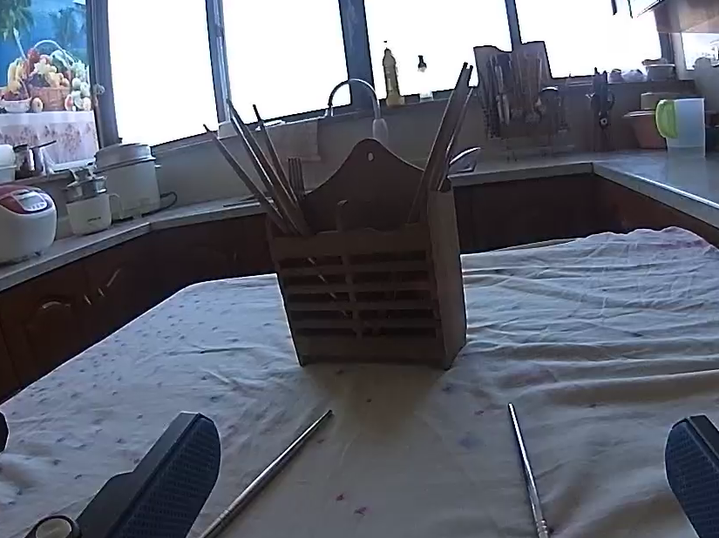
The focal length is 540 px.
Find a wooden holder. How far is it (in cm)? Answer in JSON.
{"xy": [372, 290], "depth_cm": 41.9}
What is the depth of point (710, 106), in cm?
172.9
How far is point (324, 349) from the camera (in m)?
0.450
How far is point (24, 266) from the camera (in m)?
1.059
